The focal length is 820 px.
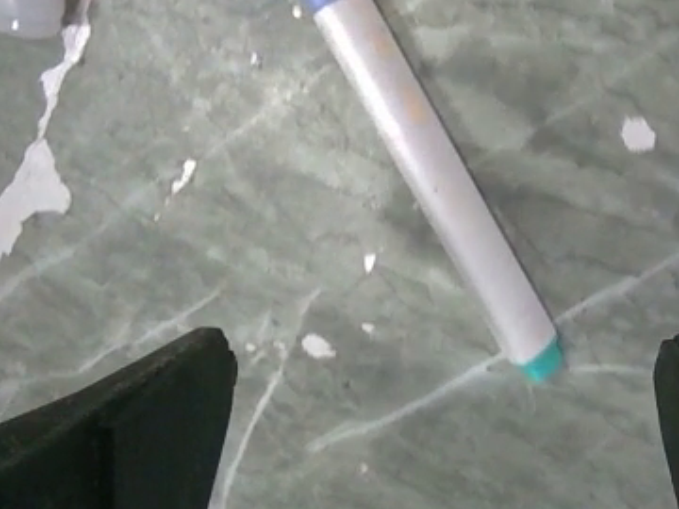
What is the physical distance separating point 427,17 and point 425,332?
2.92 inches

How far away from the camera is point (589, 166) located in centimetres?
16.8

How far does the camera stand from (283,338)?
0.213m

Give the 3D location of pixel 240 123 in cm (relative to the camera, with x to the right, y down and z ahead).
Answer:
(-2.1, -3.0, 19.2)

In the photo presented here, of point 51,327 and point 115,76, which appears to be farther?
point 51,327

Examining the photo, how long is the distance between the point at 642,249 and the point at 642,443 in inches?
2.03

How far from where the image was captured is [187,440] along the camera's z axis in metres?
0.131

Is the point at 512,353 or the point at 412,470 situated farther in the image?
the point at 412,470

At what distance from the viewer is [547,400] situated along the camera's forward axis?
194mm

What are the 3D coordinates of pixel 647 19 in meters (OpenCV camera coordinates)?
(0.060, -0.046, 0.152)

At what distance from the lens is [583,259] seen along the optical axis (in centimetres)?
17.6

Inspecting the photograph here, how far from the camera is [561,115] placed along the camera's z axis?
0.165 meters

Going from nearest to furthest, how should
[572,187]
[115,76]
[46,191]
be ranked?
[572,187] < [115,76] < [46,191]

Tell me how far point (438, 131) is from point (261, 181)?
0.152ft

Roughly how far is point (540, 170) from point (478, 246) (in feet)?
0.070

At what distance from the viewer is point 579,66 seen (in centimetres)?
16.0

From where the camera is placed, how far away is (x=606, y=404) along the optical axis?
18.9cm

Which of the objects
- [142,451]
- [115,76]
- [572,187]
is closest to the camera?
[142,451]

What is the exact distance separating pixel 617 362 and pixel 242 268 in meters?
0.094

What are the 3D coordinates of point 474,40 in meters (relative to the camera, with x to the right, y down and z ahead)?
(0.028, -0.044, 0.165)

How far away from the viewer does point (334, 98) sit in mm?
181

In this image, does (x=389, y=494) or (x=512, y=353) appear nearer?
(x=512, y=353)

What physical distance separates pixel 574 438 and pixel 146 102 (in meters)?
0.130
